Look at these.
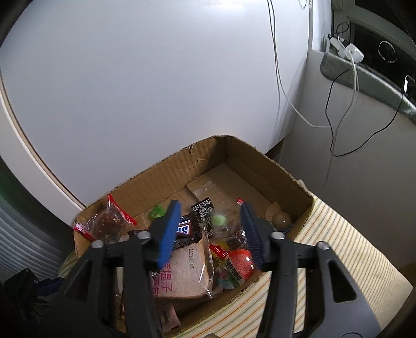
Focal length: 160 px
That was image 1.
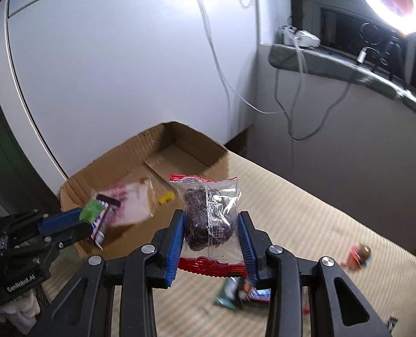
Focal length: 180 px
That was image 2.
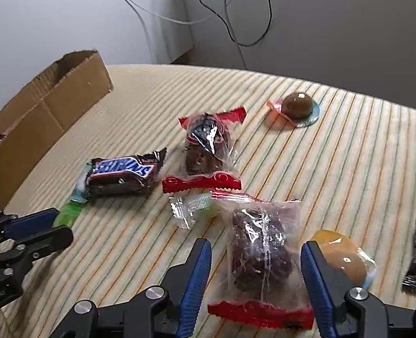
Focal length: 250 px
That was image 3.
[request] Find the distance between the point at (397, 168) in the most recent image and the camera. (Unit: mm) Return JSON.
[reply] {"answer_mm": 143}
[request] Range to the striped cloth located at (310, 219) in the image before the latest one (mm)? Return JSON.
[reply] {"answer_mm": 234}
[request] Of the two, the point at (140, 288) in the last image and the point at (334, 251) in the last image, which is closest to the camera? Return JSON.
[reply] {"answer": "point at (334, 251) in the last image"}
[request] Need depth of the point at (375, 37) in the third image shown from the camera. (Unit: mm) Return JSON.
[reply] {"answer_mm": 375}
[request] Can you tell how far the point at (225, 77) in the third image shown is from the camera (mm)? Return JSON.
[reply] {"answer_mm": 271}
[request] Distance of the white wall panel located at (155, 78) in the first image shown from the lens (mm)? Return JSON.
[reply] {"answer_mm": 154}
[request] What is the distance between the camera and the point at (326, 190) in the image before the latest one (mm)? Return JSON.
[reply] {"answer_mm": 565}
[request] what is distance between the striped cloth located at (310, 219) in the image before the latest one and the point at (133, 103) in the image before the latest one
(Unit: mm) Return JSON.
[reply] {"answer_mm": 368}
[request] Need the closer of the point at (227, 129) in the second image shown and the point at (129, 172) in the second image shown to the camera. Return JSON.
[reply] {"answer": "point at (129, 172) in the second image shown"}
